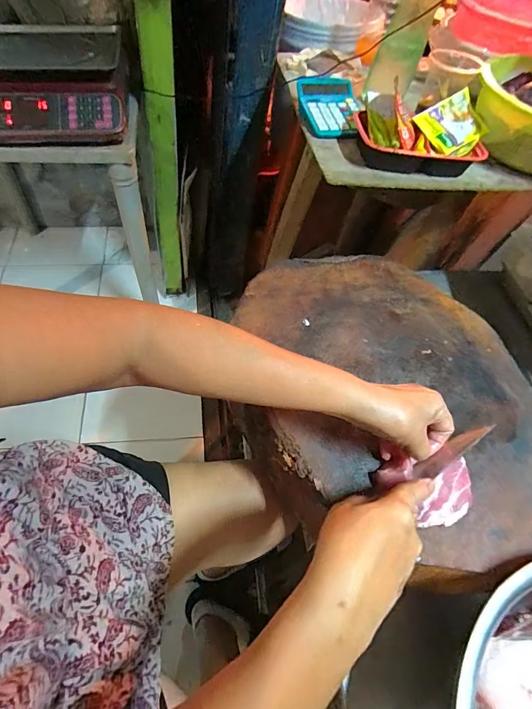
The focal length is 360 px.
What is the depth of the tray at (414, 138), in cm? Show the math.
Opposite edges: (356, 139), (487, 151)
Real span: about 23.3 cm
Span in pixels = sqrt((487 - 356)^2 + (151 - 139)^2) = 132 px
Depth = focal length * real span / span in pixels = 360 * 23.3 / 132 = 63.5 cm
